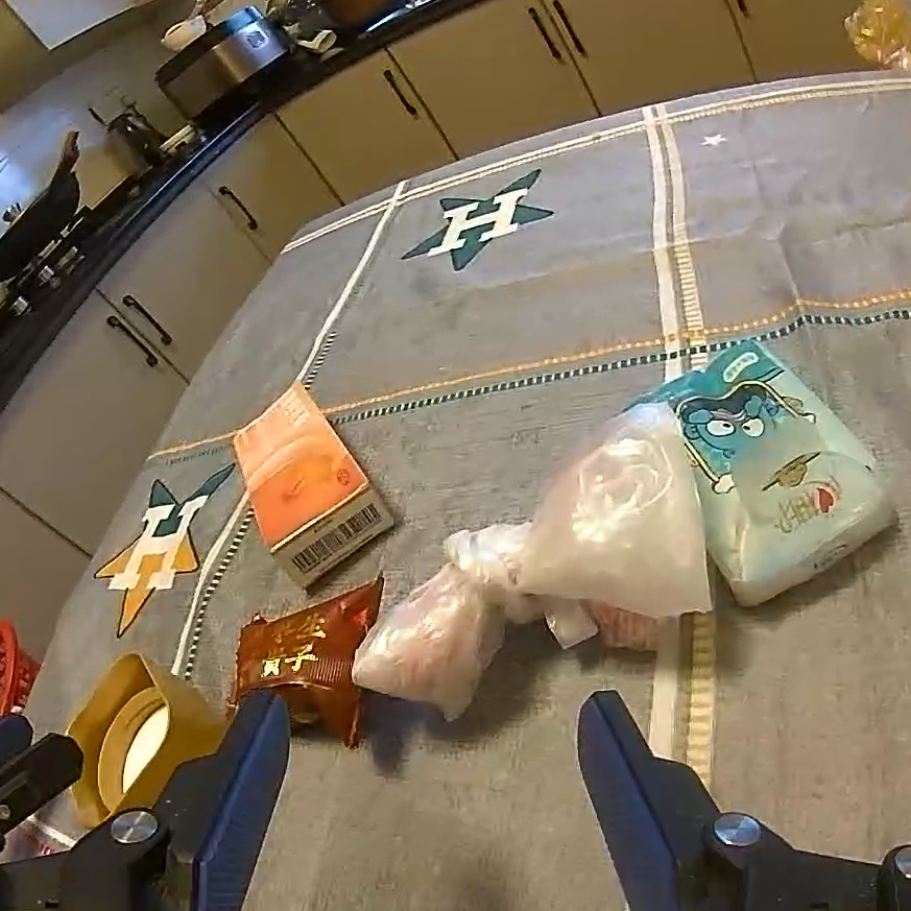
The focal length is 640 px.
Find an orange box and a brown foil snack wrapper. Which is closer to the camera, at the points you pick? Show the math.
Orange box: at (317, 508), depth ≈ 23.7 cm
Brown foil snack wrapper: at (300, 654), depth ≈ 18.8 cm
Comparison: 18.8 < 23.7
Answer: brown foil snack wrapper
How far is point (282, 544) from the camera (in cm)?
23.4
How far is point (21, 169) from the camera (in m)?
1.244
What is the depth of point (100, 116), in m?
1.430
